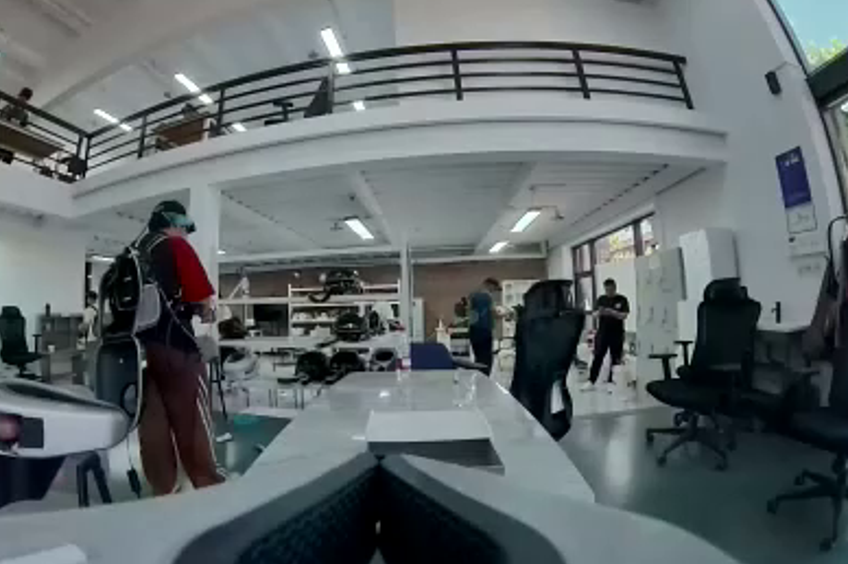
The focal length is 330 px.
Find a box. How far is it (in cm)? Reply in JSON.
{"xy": [427, 440], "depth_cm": 58.0}
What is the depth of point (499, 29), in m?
2.829
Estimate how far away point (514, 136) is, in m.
2.573
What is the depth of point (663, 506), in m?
1.200
